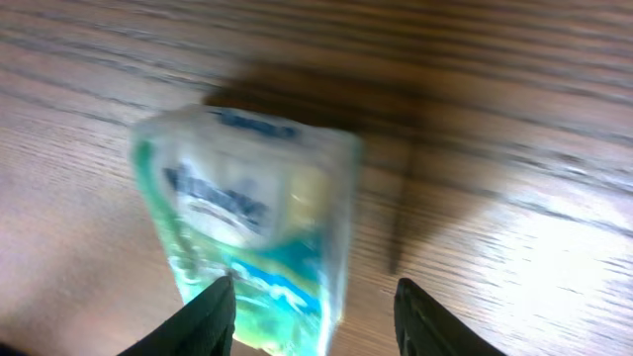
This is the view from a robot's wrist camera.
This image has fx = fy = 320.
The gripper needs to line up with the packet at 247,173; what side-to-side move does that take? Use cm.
1.6 centimetres left.
